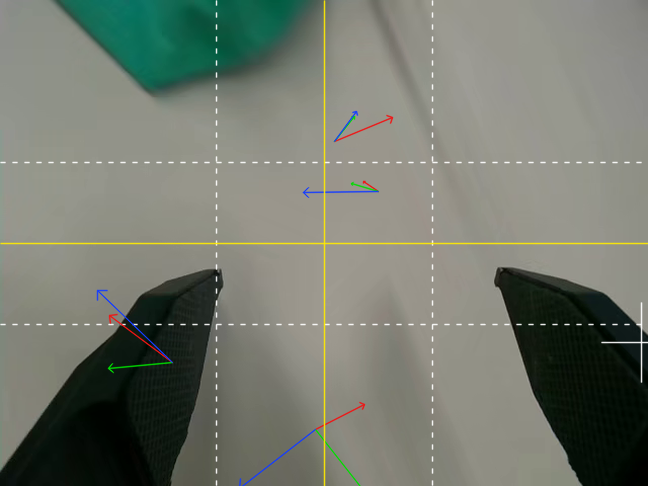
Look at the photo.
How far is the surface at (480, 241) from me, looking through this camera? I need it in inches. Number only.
7.4
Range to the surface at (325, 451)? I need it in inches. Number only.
4.9
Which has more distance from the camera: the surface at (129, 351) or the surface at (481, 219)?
surface at (481, 219)
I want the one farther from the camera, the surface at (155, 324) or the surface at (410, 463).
surface at (410, 463)
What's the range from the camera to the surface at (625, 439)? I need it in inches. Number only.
2.4
